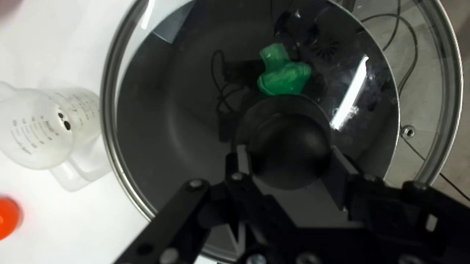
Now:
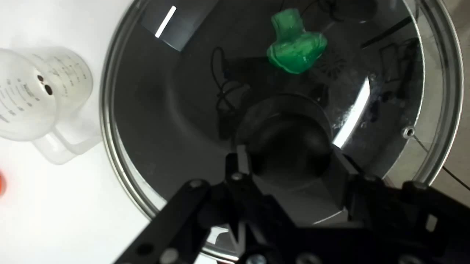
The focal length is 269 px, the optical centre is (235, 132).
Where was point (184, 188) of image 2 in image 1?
on the gripper
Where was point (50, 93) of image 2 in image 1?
[69, 128]
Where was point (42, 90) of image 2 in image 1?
[61, 125]
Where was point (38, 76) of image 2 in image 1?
[59, 113]
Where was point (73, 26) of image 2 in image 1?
[90, 68]
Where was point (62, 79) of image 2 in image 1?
[79, 113]
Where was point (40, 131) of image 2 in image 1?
[57, 160]
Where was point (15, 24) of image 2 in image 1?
[41, 68]
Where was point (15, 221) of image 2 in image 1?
[30, 250]
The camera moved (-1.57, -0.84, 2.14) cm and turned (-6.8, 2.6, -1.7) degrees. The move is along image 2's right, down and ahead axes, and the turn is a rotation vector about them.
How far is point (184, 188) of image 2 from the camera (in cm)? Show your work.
In image 1: it moves with the camera, so can't triangulate
Depth by eye ≈ 11.5 cm
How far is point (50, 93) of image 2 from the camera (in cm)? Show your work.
In image 1: (69, 128)
Lens distortion: small
Without the rotation = (69, 128) rotated by (6.8, -2.6, 1.7) degrees = (51, 90)
Parallax in y = 90 − 93 = -3 px, too small to triangulate
Depth by eye ≈ 31.7 cm
